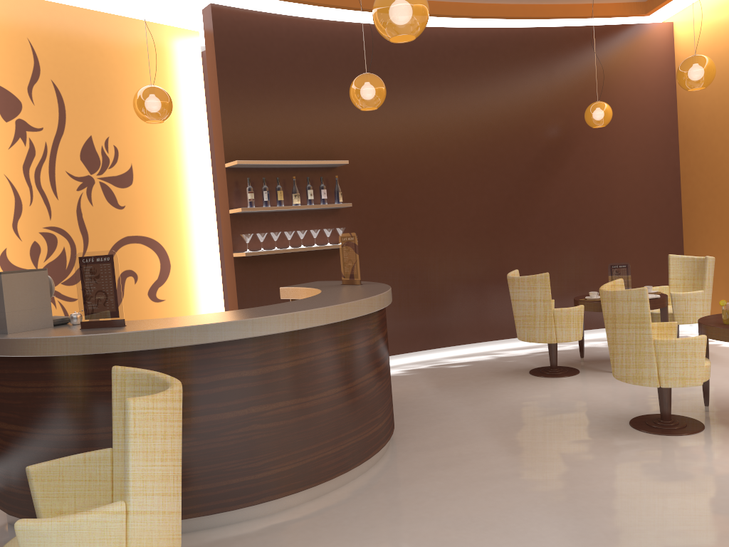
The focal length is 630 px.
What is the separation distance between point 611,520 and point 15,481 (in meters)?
3.15

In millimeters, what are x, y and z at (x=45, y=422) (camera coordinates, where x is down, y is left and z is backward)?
(782, 1669, -3308)

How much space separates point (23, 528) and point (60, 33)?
5101mm

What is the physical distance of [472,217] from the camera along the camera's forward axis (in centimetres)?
746

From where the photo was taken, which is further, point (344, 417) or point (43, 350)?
point (344, 417)

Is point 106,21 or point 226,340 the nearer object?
point 226,340

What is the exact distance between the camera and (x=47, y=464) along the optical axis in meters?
2.54

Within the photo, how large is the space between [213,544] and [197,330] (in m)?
1.08

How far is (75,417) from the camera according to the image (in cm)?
326

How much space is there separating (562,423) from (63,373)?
11.0 feet

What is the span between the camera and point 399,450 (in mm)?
4331

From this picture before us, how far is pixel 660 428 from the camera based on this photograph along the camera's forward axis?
171 inches

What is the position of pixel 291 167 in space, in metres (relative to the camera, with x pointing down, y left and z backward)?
(-1.09, 0.75, -6.49)

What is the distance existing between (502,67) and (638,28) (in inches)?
71.4

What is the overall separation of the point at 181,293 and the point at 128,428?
15.4 ft

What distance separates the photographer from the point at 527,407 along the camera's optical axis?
512 centimetres

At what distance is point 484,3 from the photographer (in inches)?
282

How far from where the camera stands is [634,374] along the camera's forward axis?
4221 mm

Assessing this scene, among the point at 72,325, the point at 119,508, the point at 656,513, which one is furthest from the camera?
the point at 72,325

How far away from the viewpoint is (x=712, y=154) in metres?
7.22

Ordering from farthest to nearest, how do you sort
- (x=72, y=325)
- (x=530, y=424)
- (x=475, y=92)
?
(x=475, y=92) → (x=530, y=424) → (x=72, y=325)

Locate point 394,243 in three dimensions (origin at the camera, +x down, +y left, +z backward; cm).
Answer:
(-34, -34, -714)

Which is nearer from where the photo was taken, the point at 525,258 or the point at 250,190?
the point at 250,190
